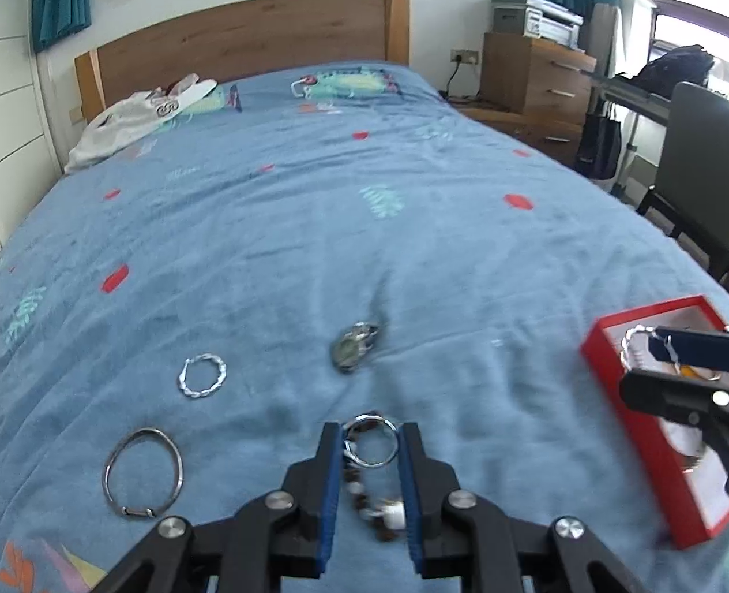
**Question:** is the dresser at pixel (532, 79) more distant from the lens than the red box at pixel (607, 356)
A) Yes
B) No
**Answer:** A)

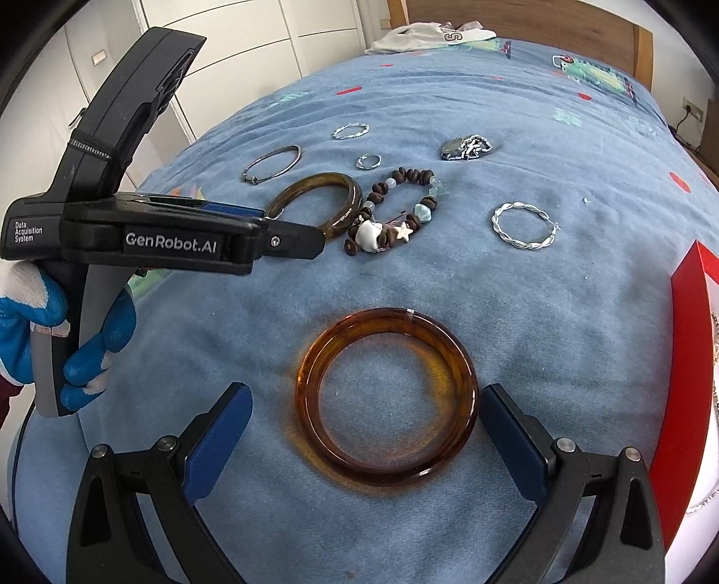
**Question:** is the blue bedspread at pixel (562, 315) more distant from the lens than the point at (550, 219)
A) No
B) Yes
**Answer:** A)

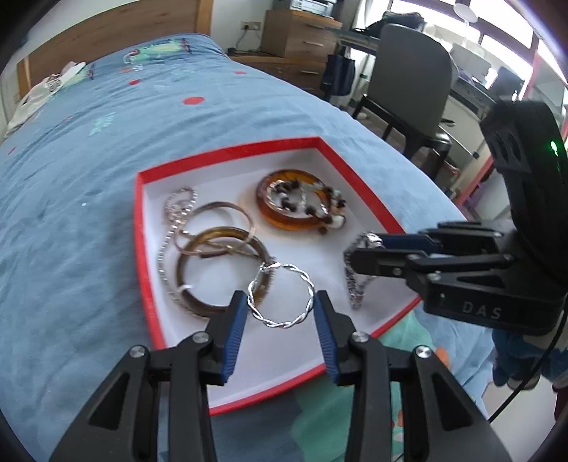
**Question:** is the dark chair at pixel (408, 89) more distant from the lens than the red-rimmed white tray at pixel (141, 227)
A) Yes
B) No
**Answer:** A)

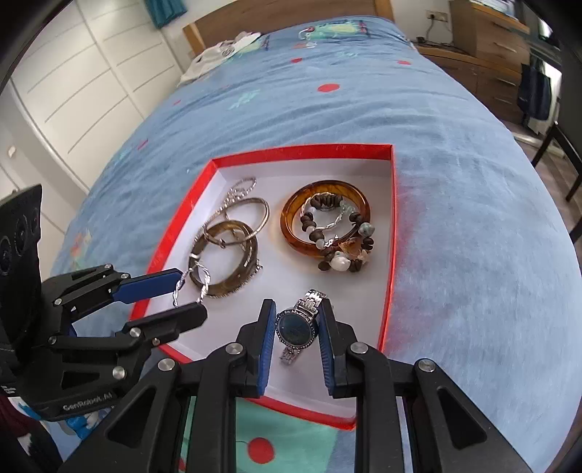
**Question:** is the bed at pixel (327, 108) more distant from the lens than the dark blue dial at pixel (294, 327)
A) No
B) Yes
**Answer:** B)

